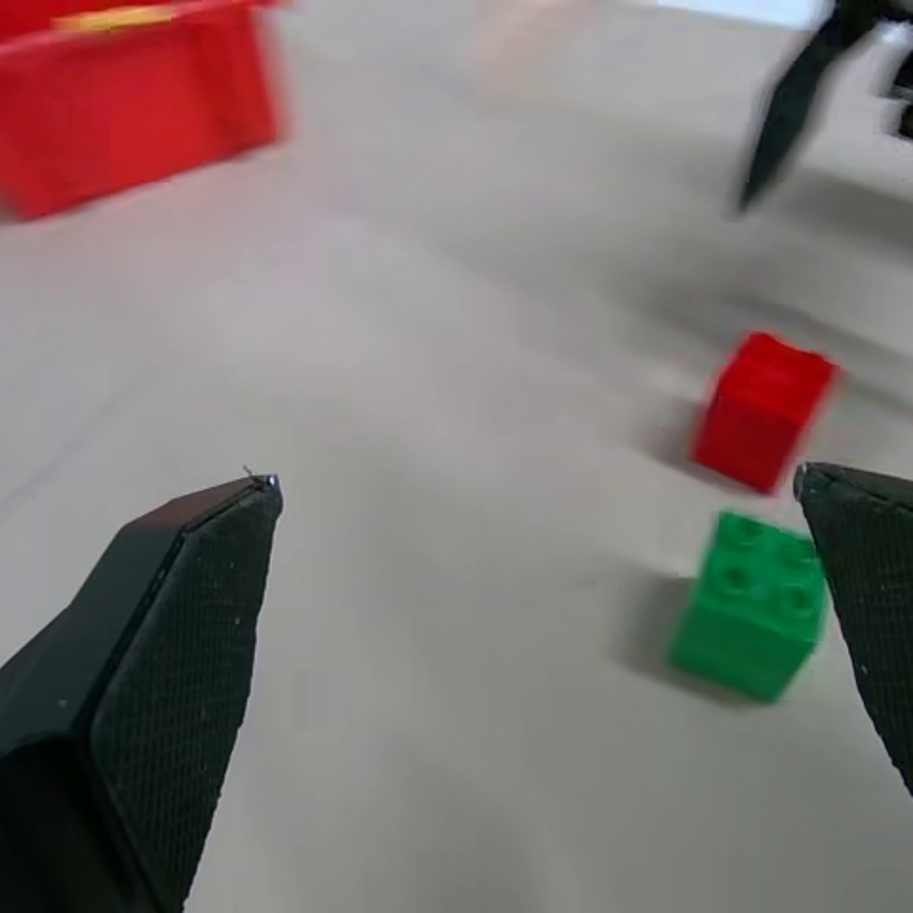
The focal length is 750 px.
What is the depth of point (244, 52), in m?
0.369
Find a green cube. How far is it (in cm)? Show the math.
Location: (752, 622)
Opposite edges: (696, 585), (821, 632)
Size in the image = √((821 - 696)² + (632 - 585)²) = 134 px
Physical size ≈ 2.9 cm
Depth = focal length × physical size / size in the image = 750 × 2.9 / 134 = 16.2 cm
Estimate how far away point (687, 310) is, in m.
0.299
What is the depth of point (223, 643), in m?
0.080
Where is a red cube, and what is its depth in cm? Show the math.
Location: (773, 385)
Opposite edges: (727, 477), (792, 346)
Size in the image = √((792 - 727)² + (477 - 346)²) = 146 px
Physical size ≈ 4.5 cm
Depth = focal length × physical size / size in the image = 750 × 4.5 / 146 = 23.1 cm
